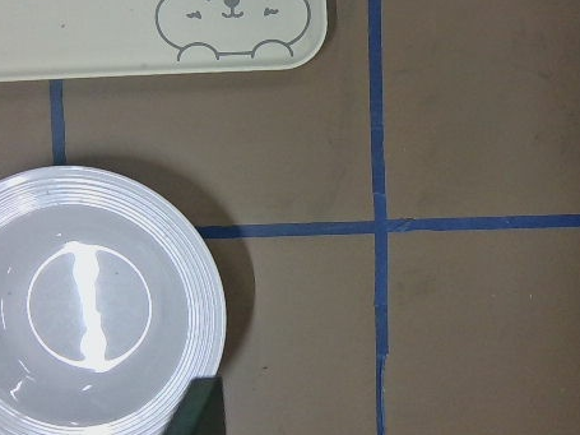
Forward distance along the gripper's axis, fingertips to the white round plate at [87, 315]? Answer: 0.290 m
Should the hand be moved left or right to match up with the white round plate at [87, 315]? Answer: left
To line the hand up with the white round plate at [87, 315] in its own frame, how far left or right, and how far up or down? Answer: left by 0.221 m, down by 0.086 m
